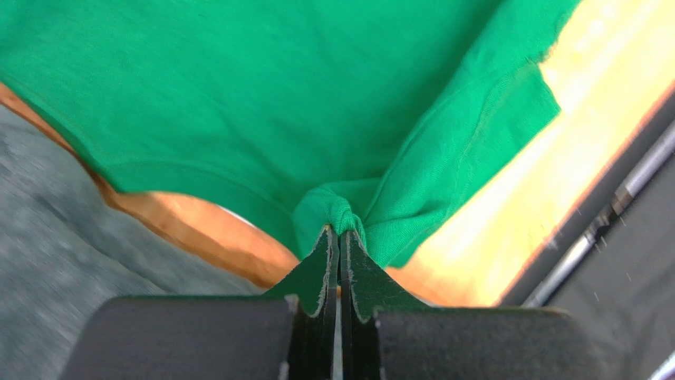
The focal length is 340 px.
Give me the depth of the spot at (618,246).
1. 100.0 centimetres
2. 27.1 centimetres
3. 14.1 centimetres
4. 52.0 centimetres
2
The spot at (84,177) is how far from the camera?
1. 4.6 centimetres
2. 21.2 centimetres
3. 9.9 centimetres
2
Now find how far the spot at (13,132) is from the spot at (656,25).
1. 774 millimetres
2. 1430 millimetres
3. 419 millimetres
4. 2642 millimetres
3
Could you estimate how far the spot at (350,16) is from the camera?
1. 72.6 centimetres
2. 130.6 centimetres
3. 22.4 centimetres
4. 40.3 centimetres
3
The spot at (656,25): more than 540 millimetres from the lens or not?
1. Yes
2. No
2
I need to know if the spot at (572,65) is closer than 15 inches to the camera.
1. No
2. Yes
2
